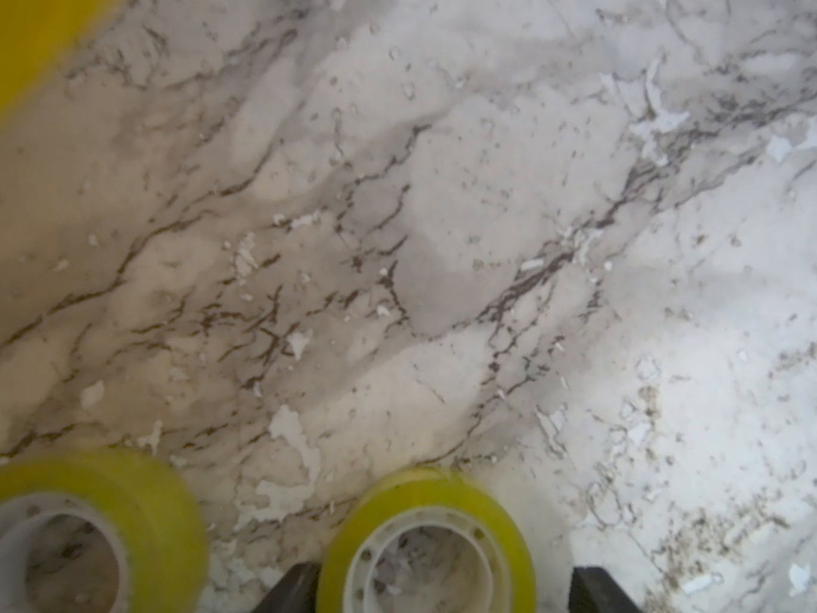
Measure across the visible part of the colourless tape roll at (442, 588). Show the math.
Actual size: about 4.8 cm
Endpoints: (318, 588), (534, 588)
Size in the image = 534 - 318 = 216 px
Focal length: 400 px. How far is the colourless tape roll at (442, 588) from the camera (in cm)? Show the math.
Distance = focal length * actual size / size in the image = 400 * 4.8 / 216 = 8.9 cm
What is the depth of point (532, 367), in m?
0.105
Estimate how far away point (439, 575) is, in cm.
9.9
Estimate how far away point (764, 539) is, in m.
0.109
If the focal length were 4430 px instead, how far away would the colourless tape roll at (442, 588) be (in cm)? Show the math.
Distance = focal length * actual size / size in the image = 4430 * 4.8 / 216 = 98.4 cm
